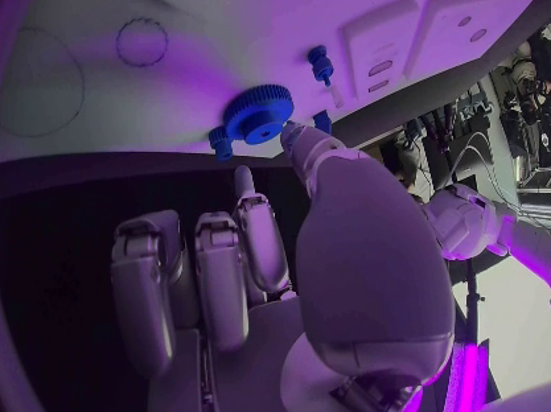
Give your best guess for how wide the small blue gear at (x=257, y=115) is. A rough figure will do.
The small blue gear at (x=257, y=115): about 6cm.
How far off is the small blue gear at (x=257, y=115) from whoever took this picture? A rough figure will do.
Roughly 14cm from the viewpoint.
